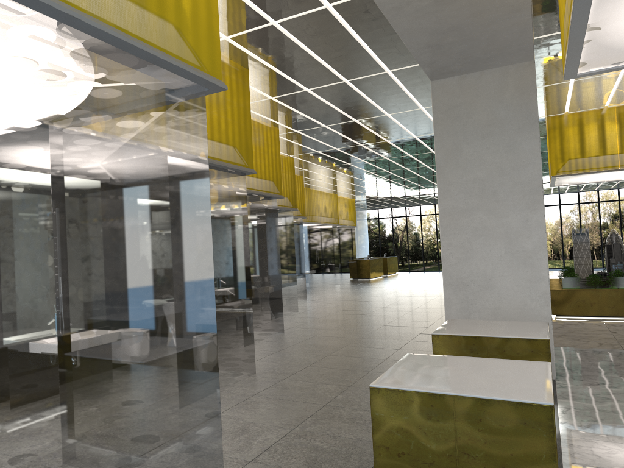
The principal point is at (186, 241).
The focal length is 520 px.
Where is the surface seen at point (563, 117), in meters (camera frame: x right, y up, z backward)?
(10.87, 3.56, -14.92)

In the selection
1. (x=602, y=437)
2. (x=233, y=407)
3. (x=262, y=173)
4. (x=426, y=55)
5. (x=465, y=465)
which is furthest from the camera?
(x=262, y=173)

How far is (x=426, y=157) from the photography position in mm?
21213

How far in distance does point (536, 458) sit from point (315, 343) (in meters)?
9.20

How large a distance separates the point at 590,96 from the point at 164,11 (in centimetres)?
1390

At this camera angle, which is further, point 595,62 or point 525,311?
point 525,311

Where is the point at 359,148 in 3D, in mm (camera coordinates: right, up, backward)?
(6258, 3354, -18647)

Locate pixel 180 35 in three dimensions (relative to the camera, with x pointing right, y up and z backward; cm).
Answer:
(-4, 173, -435)

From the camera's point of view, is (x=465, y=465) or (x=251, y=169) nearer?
(x=465, y=465)

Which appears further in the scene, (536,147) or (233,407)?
(536,147)

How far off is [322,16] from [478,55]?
8.97 ft

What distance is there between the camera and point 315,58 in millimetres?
9735

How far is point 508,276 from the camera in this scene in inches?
354

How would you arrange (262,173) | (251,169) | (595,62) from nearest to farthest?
(595,62) < (251,169) < (262,173)

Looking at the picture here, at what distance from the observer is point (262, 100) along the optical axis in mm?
12291

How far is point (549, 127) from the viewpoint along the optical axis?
15.1 metres

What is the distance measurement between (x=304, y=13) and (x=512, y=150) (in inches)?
173

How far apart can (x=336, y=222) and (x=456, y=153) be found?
24428mm

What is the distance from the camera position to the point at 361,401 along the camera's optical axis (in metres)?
7.88

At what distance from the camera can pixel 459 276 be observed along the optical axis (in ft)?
30.9

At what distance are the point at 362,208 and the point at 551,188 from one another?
14395mm

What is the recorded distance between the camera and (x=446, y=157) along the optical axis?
376 inches

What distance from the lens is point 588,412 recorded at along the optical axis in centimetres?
690
